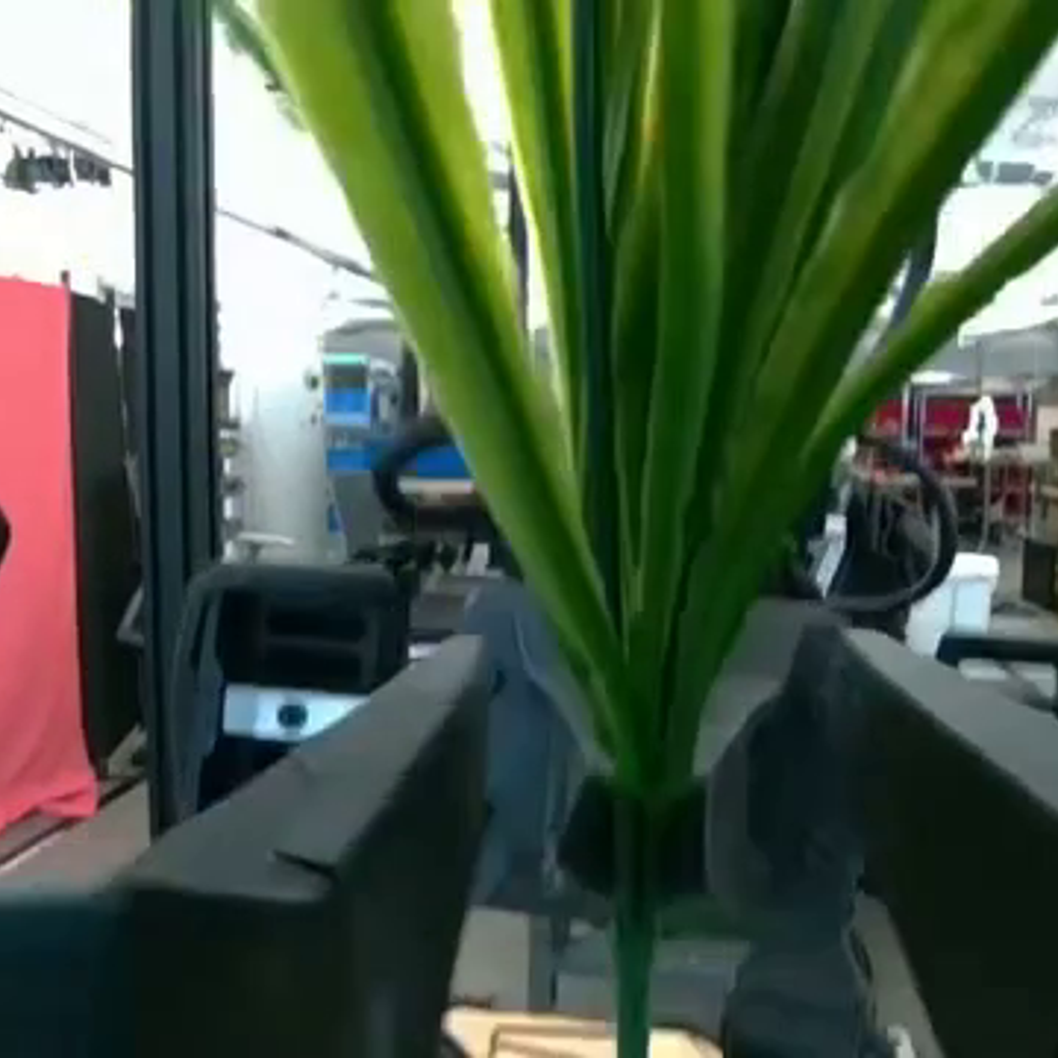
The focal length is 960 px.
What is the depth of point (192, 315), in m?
0.525
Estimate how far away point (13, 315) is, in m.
3.008
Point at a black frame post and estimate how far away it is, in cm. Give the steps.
Location: (177, 298)
Edge pixels: (140, 417), (217, 416)
Size in the image = √((217 - 140)² + (417 - 416)²) = 77 px
True size ≈ 4.0 cm
Depth = focal length · true size / size in the image = 960 · 4.0 / 77 = 49.9 cm
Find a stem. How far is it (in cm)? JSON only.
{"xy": [639, 824], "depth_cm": 11.5}
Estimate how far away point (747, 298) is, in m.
0.096
